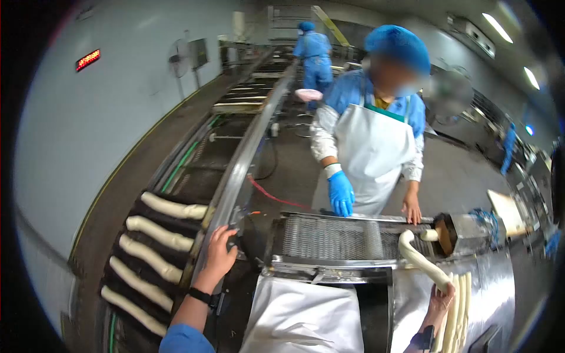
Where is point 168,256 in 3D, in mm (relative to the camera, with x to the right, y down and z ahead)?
(-370, 222, 430)

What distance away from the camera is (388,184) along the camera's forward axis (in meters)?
0.745

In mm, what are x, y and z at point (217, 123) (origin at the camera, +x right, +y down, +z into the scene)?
(-508, -431, 1168)

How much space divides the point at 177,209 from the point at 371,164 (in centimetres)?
74.6

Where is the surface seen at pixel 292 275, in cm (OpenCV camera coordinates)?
(1.1, 36.3, 65.3)

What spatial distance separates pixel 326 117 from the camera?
646 millimetres

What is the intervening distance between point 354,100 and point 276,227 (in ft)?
1.984

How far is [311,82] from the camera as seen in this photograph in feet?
7.078

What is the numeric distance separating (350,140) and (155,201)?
820 millimetres

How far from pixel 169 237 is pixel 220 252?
21.5 cm

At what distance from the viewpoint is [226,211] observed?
2.071 ft

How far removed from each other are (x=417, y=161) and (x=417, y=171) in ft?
0.157

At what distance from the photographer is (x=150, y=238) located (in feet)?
1.474

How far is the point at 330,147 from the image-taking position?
65.9 centimetres

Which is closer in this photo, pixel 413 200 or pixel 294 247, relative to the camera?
pixel 294 247

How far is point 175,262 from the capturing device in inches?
16.76

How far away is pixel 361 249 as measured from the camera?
1.907ft

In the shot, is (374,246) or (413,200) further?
(413,200)

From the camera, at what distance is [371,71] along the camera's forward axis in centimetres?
49.8

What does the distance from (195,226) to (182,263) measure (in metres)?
0.133
